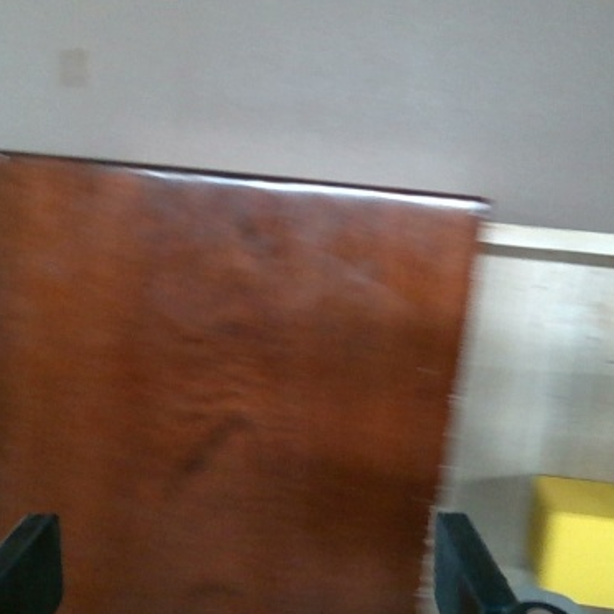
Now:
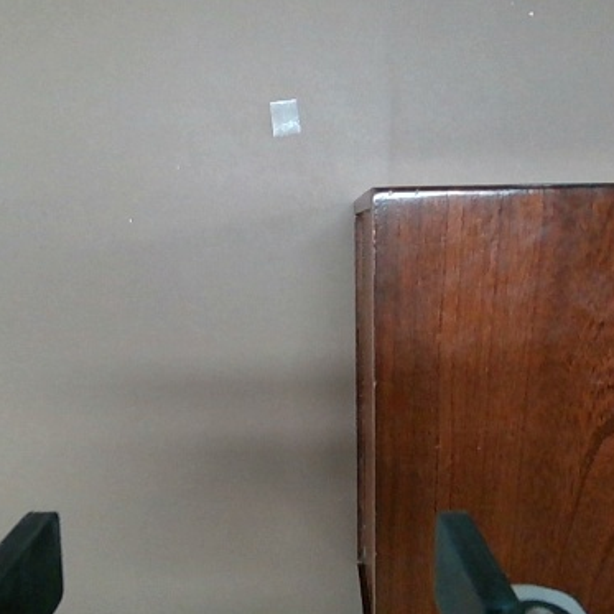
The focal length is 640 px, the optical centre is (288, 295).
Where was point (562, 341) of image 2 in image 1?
[146, 352]
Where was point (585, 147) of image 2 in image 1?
[392, 135]
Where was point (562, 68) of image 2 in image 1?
[374, 39]
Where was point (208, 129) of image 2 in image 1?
out of view
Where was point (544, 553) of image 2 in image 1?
[119, 587]
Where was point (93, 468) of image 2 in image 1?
out of view
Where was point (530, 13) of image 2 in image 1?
out of view
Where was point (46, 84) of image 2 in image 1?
out of view
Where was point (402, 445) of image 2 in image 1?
out of view
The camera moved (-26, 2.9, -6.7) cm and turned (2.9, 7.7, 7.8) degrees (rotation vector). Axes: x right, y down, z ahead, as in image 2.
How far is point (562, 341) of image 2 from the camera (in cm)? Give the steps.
In image 1: (146, 352)
Lens distortion: small
Corrected for the turn = (146, 352) rotated by (-2.9, -7.7, -7.8) degrees = (63, 413)
Parallax in x = 63 - 562 = -499 px
Pixels from centre = 63 - 288 = -225 px
Depth = (focal length * move right - pixels from centre * move ahead) / parallax = (640 * (-26) - (-225) * (-6.7)) / (-499) = (-16640 - 1507.5) / (-499) = -18147.5 / (-499) = 36.4 cm
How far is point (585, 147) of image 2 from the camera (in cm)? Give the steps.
In image 1: (392, 135)
Lens distortion: small
Corrected for the turn = (392, 135) rotated by (-2.9, -7.7, -7.8) degrees = (285, 164)
Parallax in x = 285 - 585 = -300 px
Pixels from centre = 285 - 288 = -3 px
Depth = (focal length * move right - pixels from centre * move ahead) / parallax = (640 * (-26) - (-3) * (-6.7)) / (-300) = (-16640 - 20.1) / (-300) = -16660.1 / (-300) = 55.5 cm
